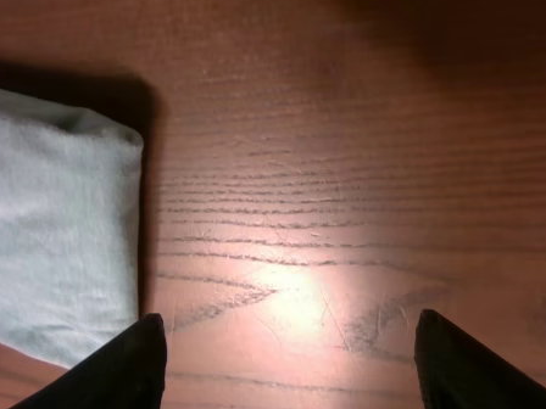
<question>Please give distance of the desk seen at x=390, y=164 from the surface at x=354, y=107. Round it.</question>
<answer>About 0.03 m.</answer>
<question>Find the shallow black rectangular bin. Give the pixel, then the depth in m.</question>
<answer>I can't see the shallow black rectangular bin here.</answer>
